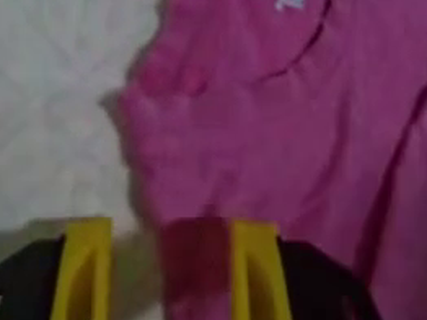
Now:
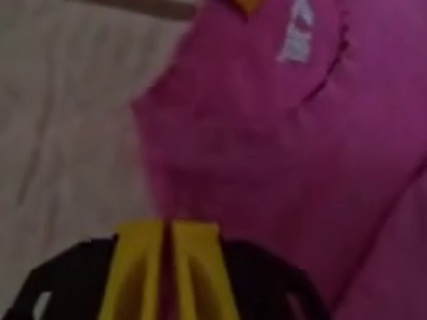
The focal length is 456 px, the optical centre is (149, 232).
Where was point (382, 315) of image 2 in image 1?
[405, 256]
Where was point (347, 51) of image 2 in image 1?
out of view
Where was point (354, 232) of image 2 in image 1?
[370, 178]
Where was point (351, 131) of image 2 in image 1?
[351, 75]
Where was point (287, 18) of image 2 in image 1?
out of view
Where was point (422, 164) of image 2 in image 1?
[417, 101]
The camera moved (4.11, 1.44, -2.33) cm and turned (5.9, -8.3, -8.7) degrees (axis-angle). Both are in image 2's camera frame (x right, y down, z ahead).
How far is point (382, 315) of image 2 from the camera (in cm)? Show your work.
Match in image 1: (405, 256)
Lens distortion: too large to triangulate
Estimated depth ≈ 22.6 cm
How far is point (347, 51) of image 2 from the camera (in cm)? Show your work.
Match in image 1: out of view, so can't triangulate
Estimated depth ≈ 25.2 cm
